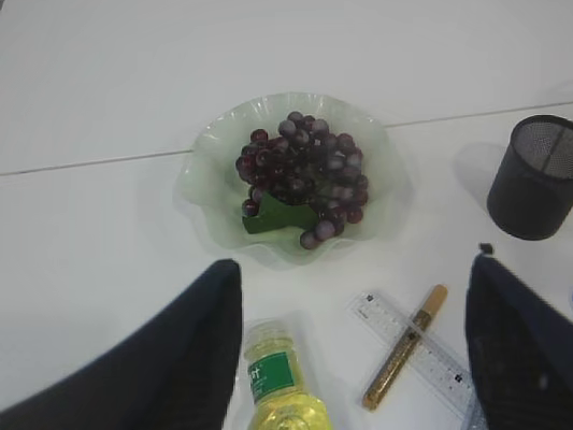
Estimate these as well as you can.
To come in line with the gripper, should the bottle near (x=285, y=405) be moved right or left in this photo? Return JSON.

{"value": "right"}

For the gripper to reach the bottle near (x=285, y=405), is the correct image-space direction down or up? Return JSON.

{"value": "down"}

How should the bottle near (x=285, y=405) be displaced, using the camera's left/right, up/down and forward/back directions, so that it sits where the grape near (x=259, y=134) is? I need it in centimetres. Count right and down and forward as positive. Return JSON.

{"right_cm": -4.6, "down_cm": -20.5, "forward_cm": 16.6}

